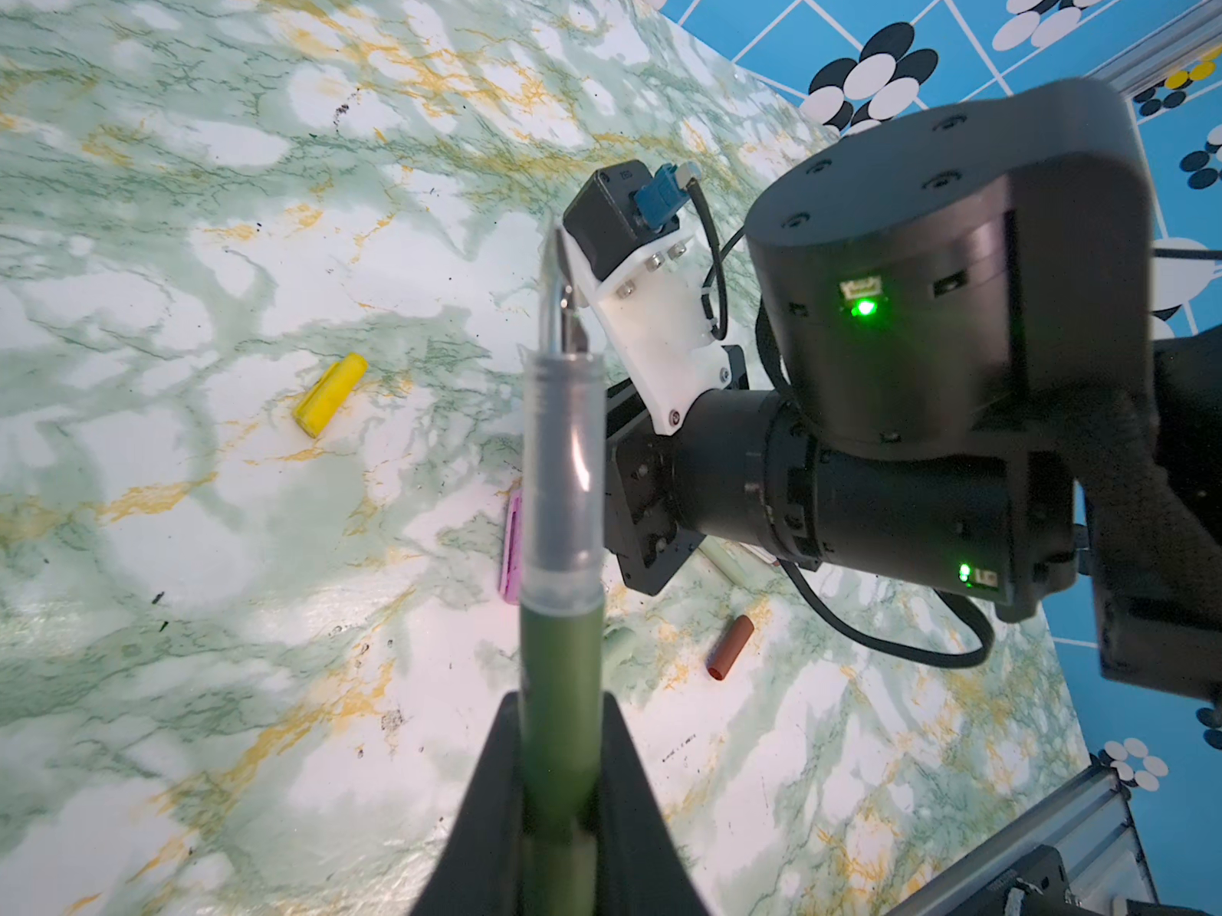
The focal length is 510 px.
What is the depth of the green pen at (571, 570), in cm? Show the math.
Actual size ~ 1.0 cm
Opposite edges: (521, 570), (601, 570)
Size in pixels = 601 - 521 = 80 px
Depth = focal length * actual size / size in pixels = 510 * 1.0 / 80 = 6.4 cm
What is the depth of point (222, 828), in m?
0.181
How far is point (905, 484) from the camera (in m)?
0.143
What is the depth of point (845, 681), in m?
0.374
